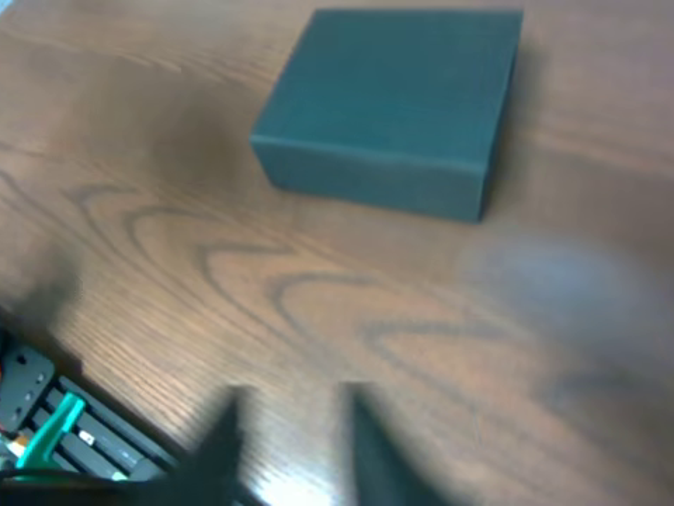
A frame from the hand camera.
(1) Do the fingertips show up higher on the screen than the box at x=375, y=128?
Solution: No.
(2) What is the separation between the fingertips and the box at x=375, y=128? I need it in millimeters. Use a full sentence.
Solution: The gap from the gripper tips to the box is around 317 millimeters.
